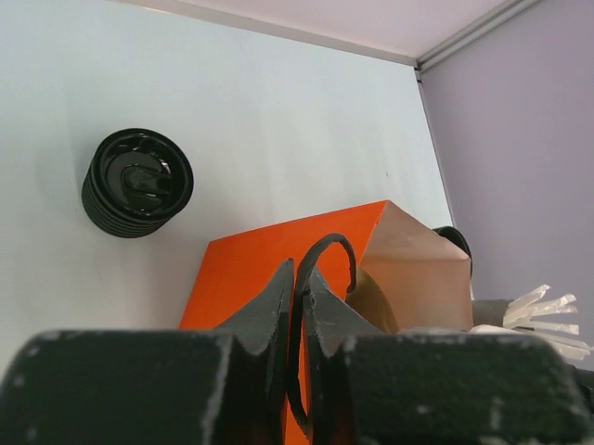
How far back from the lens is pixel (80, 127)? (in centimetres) Around 38.6 cm.
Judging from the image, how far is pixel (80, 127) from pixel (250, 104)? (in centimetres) Approximately 22.3 cm.
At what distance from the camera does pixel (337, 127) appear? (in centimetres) About 61.5 cm from the camera.
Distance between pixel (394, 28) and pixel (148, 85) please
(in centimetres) Looks like 48.8 cm.
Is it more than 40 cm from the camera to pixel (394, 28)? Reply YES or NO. YES
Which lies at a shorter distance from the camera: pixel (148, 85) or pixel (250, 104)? Pretty sure it's pixel (148, 85).
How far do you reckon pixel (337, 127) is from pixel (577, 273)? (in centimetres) Roughly 51.6 cm in a straight line.
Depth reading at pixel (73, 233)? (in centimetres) The camera is 36.4 cm from pixel (73, 233).
